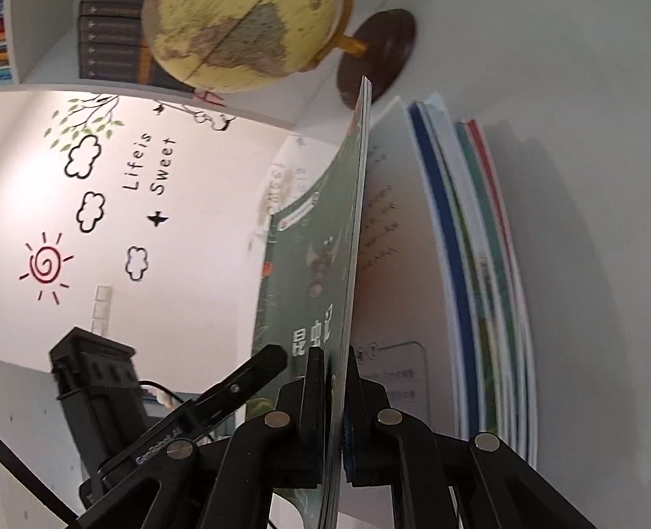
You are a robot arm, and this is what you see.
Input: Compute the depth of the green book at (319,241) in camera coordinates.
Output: 0.6 feet.
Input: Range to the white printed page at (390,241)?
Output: 0.5 feet.
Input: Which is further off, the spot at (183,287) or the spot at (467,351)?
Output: The spot at (183,287).
